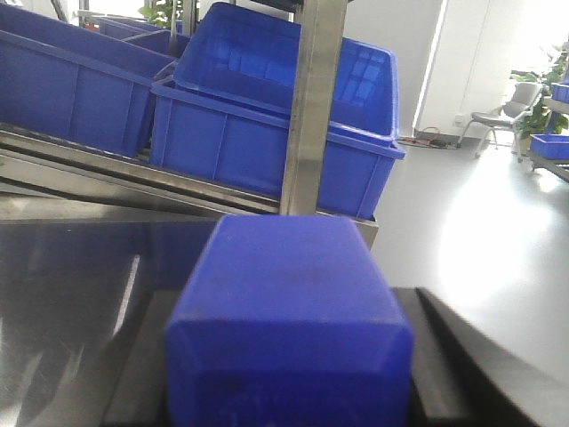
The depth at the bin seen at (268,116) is 0.79 m.
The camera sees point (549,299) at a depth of 2.08 m.
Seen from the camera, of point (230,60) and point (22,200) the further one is point (230,60).
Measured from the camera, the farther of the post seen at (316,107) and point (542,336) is point (542,336).
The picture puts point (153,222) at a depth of 0.74 m.
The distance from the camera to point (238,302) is 0.08 m.
